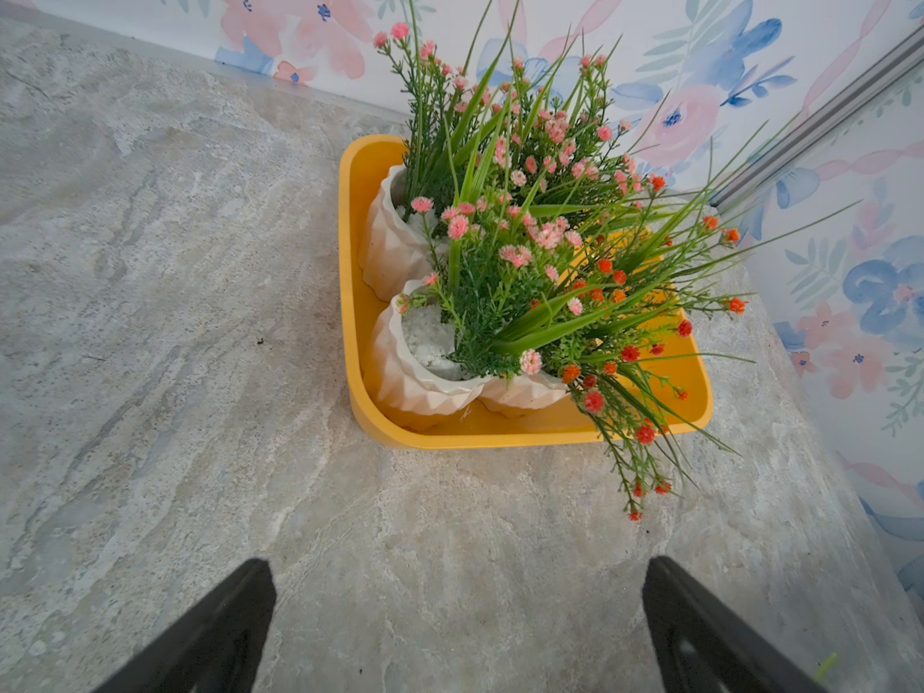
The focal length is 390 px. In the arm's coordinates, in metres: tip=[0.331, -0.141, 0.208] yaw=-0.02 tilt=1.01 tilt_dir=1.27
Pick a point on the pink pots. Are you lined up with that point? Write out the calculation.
Pink pots: pixel (392, 239)
Where the gripper would land, going straight down: (339, 572)
Offset right in the picture ≈ -0.001 m
Offset up in the picture ≈ 0.205 m
Picture right, in the arm's axes = (cos(yaw), sin(yaw)) = (cos(-0.02), sin(-0.02)) = (1.000, -0.020)
Picture up, in the arm's axes = (-sin(yaw), cos(yaw)) = (0.020, 1.000)
Move = offset right × picture right + offset up × picture up = -0.001 × (1.000, -0.020) + 0.205 × (0.020, 1.000) = (0.003, 0.205) m
Target = tip + move = (0.331, -0.141) + (0.003, 0.205) = (0.334, 0.064) m
Length of the move = √(0.003² + 0.205²) = 0.205 m
Lined up (within 0.02 m)? 0.205 ≥ 0.02, so no
